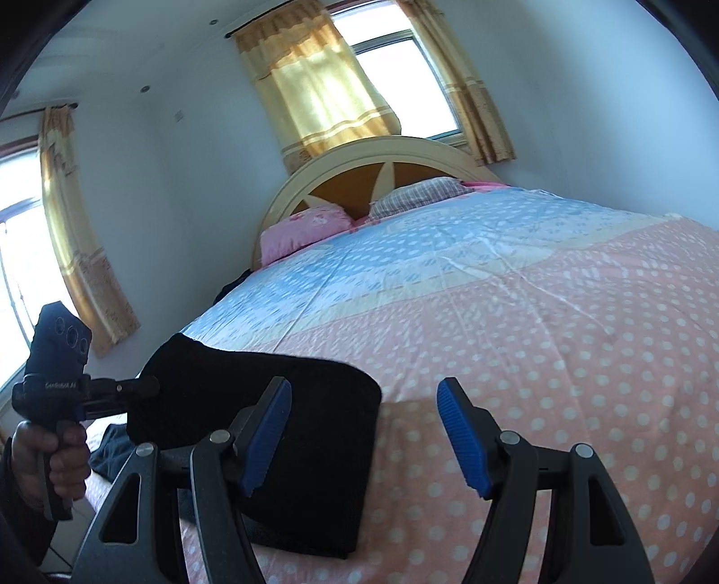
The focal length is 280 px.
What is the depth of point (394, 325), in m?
0.376
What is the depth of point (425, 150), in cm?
157.2
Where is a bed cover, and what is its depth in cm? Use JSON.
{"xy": [573, 317], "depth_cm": 21.6}
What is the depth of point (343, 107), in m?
1.563
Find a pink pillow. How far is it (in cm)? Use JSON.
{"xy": [315, 223], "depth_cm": 150.1}
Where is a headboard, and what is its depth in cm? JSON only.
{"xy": [358, 173], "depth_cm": 170.1}
